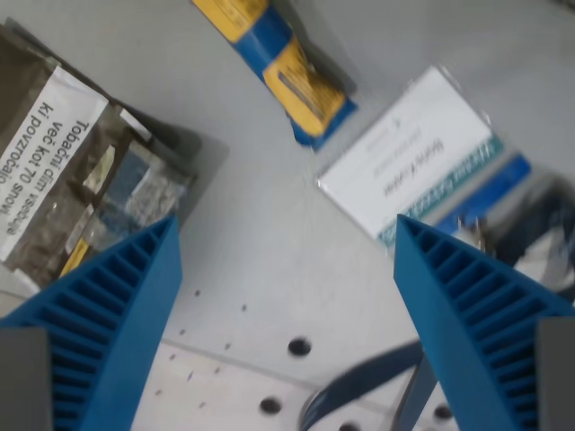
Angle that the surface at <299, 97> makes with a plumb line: 82 degrees
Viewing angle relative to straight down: 23 degrees
